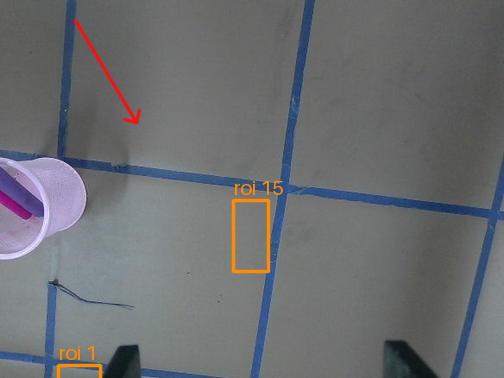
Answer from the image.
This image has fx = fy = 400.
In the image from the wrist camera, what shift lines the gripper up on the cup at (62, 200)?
left: 0.175 m / up: 0.038 m
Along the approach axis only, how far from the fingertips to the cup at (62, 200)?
0.235 m
